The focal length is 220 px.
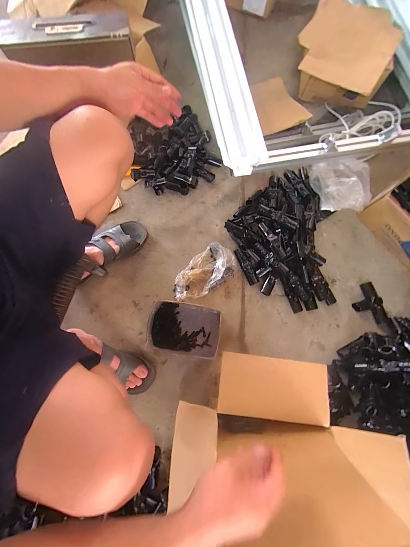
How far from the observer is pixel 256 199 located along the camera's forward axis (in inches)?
31.94

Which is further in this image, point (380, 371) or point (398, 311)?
point (398, 311)

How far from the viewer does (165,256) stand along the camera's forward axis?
0.740 metres

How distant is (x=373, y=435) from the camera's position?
498 millimetres

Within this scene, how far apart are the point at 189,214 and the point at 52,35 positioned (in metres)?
0.724

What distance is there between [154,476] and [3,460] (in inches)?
17.53

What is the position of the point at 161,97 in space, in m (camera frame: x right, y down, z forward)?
(-0.095, -0.380, 0.476)

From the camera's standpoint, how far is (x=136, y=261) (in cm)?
73.2

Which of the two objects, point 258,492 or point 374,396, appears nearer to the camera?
point 258,492

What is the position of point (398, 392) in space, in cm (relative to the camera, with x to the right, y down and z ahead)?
(52.1, 32.1, 59.5)

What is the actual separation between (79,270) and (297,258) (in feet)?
1.981

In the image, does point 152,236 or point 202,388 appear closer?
point 202,388

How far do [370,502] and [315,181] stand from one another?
2.723 feet

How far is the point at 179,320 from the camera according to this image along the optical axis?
689mm

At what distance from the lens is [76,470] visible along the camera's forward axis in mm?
239

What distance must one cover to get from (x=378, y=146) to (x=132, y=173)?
2.748 ft

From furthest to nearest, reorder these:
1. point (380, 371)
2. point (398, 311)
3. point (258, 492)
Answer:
point (398, 311), point (380, 371), point (258, 492)

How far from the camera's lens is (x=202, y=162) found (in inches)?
31.46

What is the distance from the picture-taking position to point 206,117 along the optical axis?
3.345 feet

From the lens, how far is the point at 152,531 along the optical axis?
251 millimetres

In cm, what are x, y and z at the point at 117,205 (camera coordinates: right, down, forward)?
(-31.1, -24.0, 78.4)

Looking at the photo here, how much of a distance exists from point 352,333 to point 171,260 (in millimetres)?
623

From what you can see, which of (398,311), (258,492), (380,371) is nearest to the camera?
(258,492)
